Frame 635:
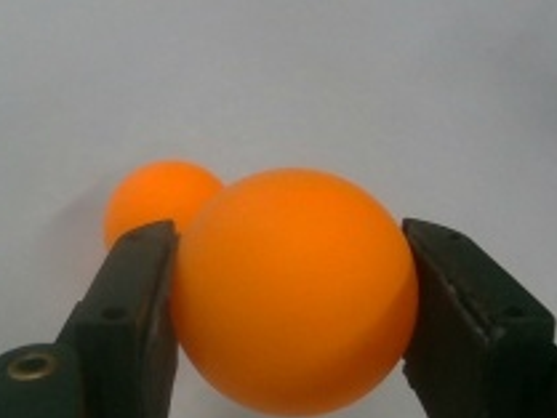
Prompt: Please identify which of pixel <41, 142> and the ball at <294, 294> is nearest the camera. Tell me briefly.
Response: The ball at <294, 294> is nearer the lens.

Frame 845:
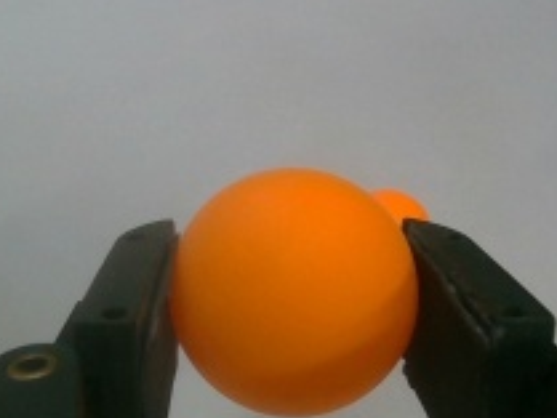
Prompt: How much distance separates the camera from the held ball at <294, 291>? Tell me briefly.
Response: Roughly 8.0 cm from the viewpoint.

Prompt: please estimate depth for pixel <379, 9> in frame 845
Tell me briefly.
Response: It's roughly 40.6 cm from the lens.

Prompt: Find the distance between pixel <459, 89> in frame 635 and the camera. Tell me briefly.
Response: That's 28.8 cm.

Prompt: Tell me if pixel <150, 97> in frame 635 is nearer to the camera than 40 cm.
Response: Yes.

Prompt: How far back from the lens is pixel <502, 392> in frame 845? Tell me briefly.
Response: It's 7.2 cm away.

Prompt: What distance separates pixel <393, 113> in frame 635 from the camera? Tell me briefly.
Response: Close to 26.3 cm.

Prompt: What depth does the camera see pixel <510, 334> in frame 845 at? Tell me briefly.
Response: That's 7.0 cm.

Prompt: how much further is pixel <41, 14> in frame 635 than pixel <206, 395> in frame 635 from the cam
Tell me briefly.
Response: Depth difference is 7.0 cm.

